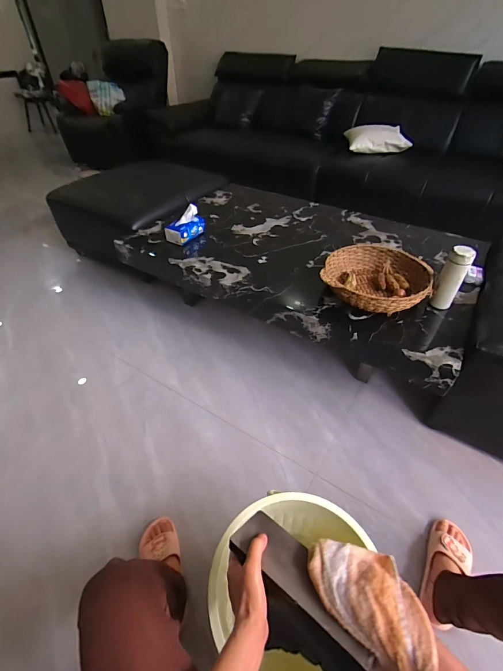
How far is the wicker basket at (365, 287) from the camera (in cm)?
115.2
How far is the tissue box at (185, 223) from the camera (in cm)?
143.4
